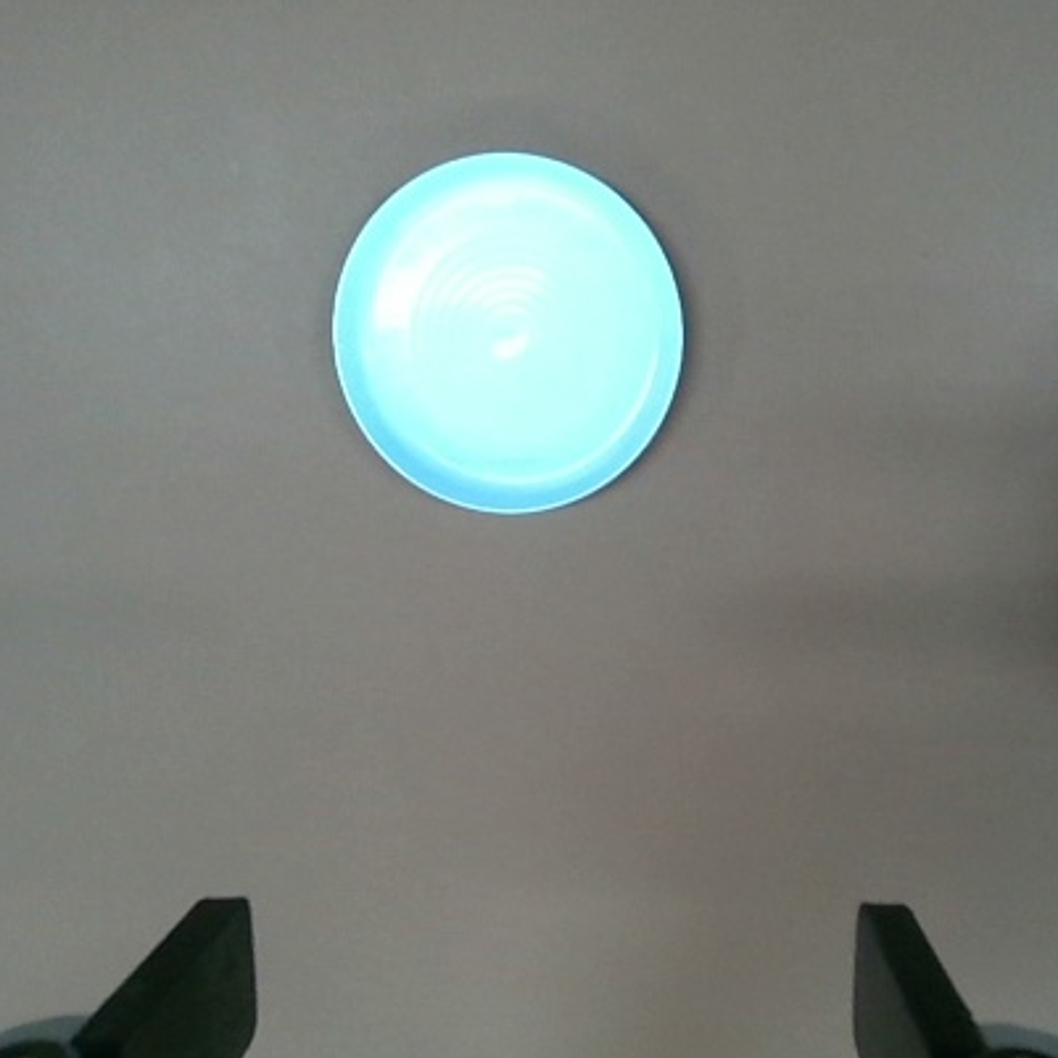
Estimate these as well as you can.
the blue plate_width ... 7 inches
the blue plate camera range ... 21 inches
